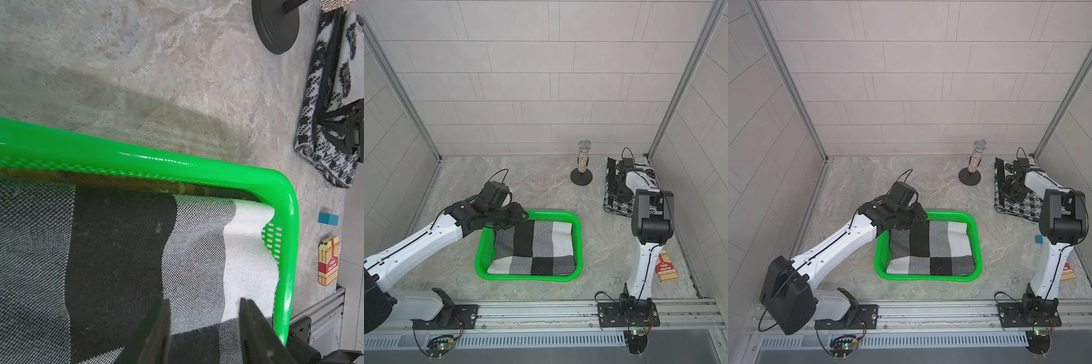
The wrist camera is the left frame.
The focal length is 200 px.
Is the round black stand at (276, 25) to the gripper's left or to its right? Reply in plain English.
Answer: The side of the gripper that the round black stand at (276, 25) is on is the right.
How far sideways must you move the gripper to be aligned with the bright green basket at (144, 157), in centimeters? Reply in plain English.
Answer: Measured left/right from the fingertips, the bright green basket at (144, 157) sits 4.9 centimeters left.
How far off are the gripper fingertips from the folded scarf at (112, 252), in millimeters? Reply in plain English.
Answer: The folded scarf at (112, 252) sits 99 millimeters from the gripper's fingertips.
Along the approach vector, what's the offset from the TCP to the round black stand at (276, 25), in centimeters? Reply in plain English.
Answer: In the pointing direction, the distance still to close between the jaws and the round black stand at (276, 25) is 35.0 centimeters.
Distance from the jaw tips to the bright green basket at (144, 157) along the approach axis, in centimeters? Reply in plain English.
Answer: The approach-axis offset between the TCP and the bright green basket at (144, 157) is 8.2 centimeters.
